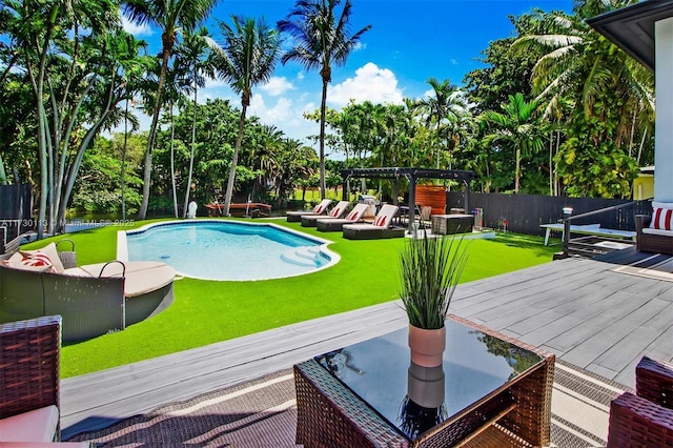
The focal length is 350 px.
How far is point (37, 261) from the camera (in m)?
3.629
